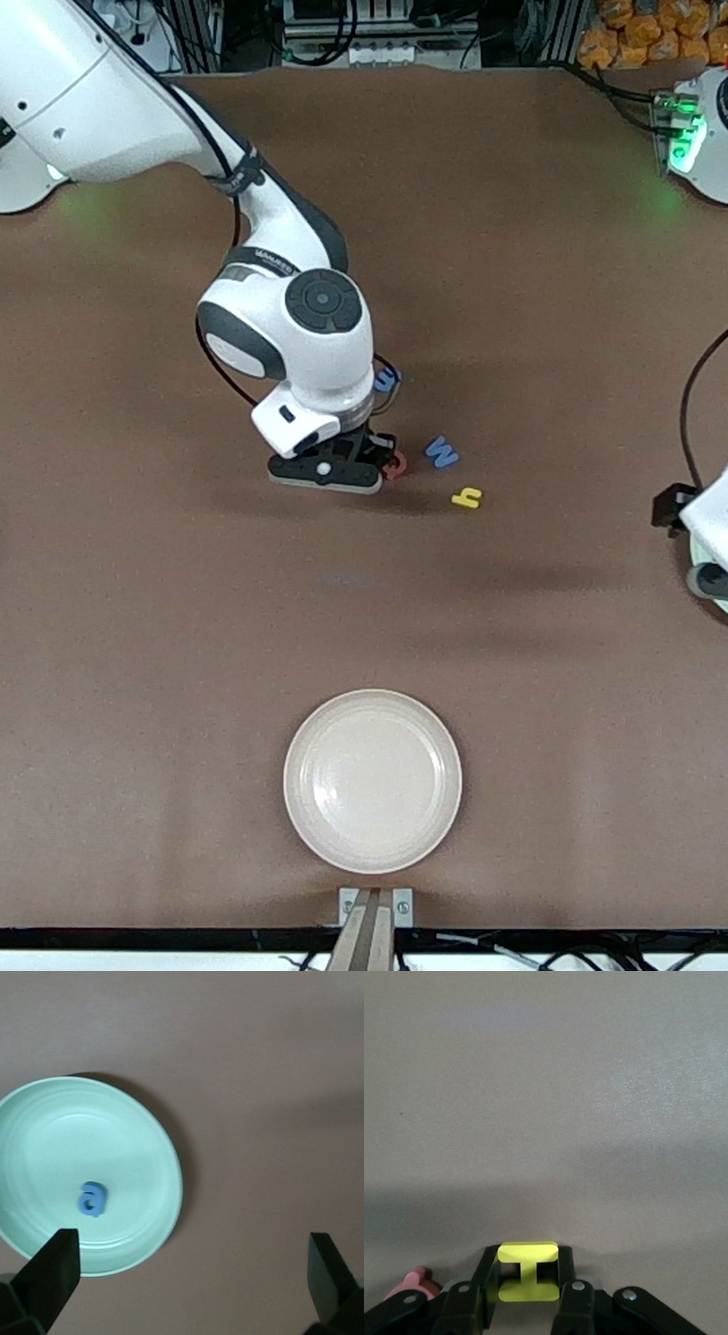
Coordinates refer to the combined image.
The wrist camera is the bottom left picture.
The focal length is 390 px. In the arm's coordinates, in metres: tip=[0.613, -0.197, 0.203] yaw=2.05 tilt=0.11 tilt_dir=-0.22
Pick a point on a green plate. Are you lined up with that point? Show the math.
Green plate: pixel (15, 1150)
Spot straight below the gripper: (224, 1131)
Offset right in the picture ≈ -0.206 m
Offset up in the picture ≈ -0.017 m
Picture right, in the arm's axes = (cos(yaw), sin(yaw)) = (cos(2.05), sin(2.05)) = (-0.461, 0.887)
Picture up, in the arm's axes = (-sin(yaw), cos(yaw)) = (-0.887, -0.461)
Move = offset right × picture right + offset up × picture up = -0.206 × (-0.461, 0.887) + (-0.017) × (-0.887, -0.461) = (0.110, -0.175) m
New position = tip + move = (0.613, -0.197) + (0.110, -0.175) = (0.723, -0.372) m
Length of the move = √(0.110² + (-0.175)²) = 0.207 m
Lined up (within 0.02 m)? 0.207 ≥ 0.02, so no
